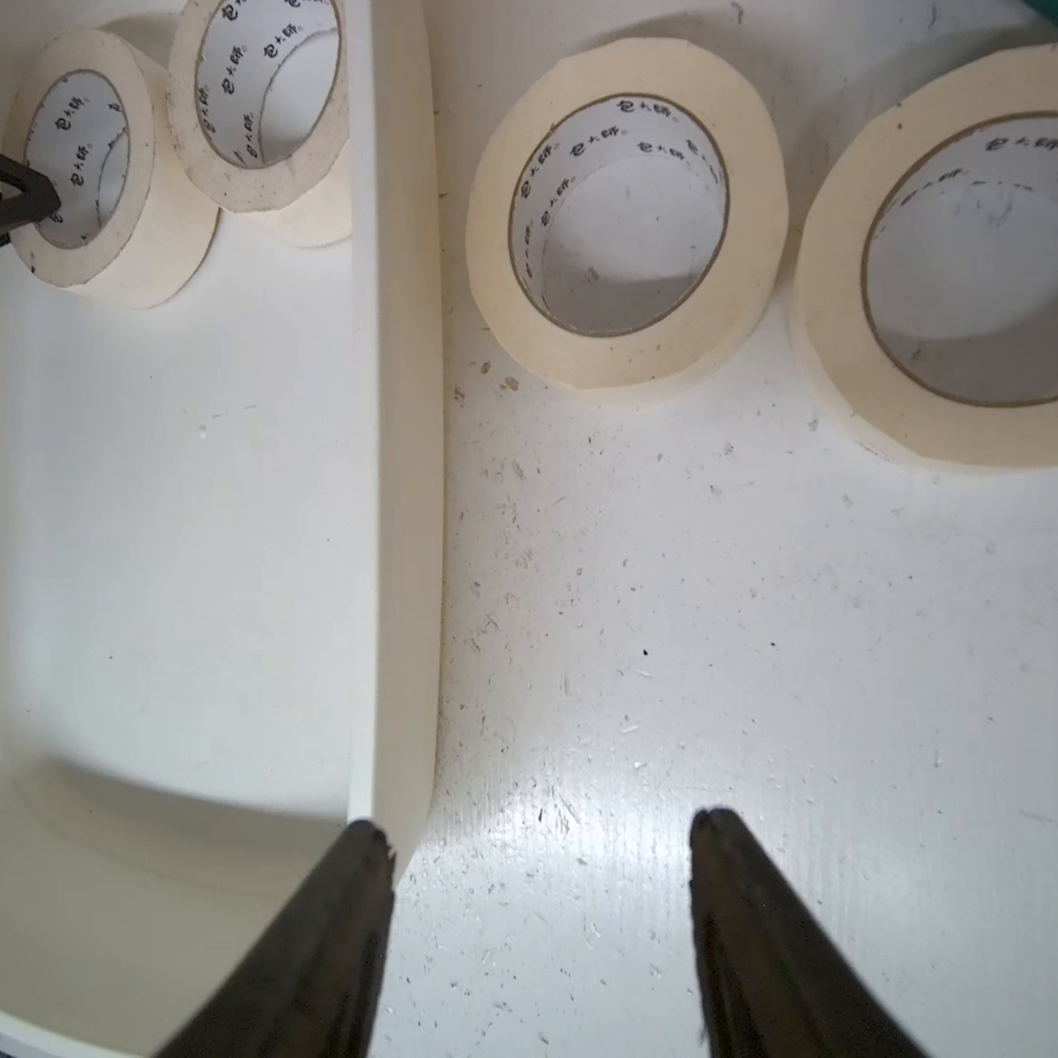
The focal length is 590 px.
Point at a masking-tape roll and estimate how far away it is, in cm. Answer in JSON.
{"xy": [625, 233], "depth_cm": 24.6}
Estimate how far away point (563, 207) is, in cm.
25.5
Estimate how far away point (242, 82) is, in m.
0.29
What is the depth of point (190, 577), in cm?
31.6
